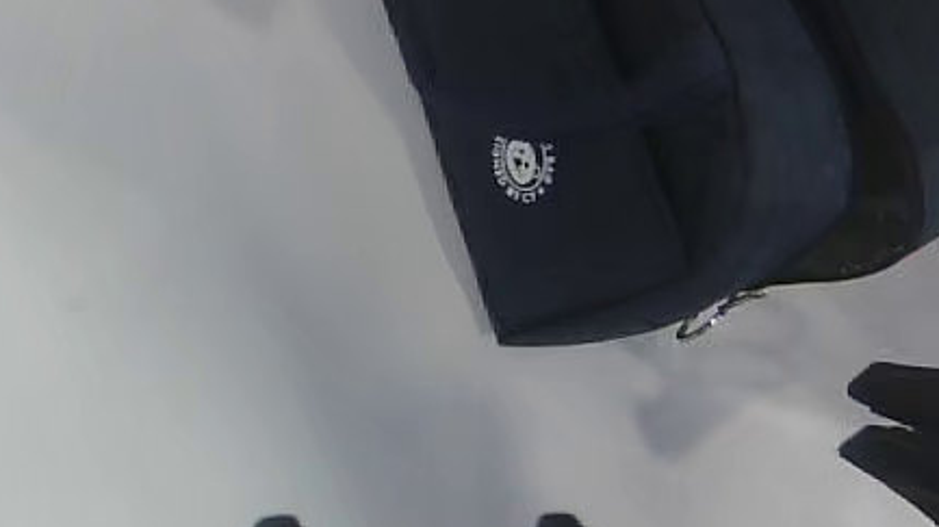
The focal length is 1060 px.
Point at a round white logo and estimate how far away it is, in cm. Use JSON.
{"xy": [523, 168], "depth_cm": 41.7}
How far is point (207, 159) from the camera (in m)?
0.452
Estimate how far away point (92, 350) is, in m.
0.425
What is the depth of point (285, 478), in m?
0.438
